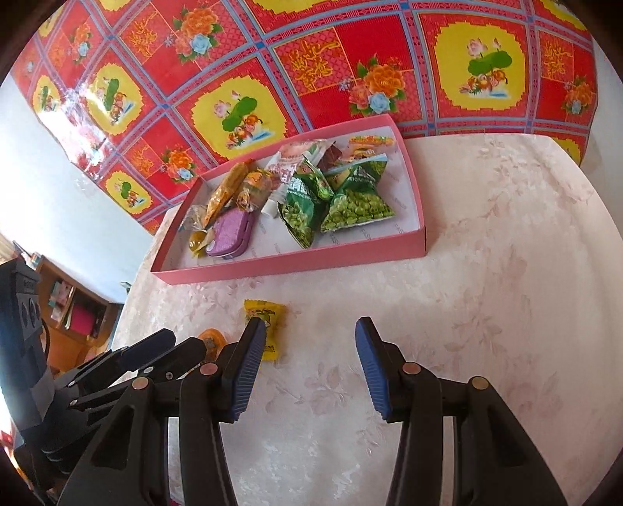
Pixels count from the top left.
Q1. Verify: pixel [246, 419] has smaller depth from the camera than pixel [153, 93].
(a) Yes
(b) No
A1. a

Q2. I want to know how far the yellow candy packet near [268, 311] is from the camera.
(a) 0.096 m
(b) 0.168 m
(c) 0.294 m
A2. b

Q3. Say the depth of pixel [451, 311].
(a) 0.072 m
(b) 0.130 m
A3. b

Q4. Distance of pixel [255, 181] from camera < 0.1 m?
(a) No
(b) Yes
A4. a

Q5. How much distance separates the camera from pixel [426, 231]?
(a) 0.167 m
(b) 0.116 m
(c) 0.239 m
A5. a

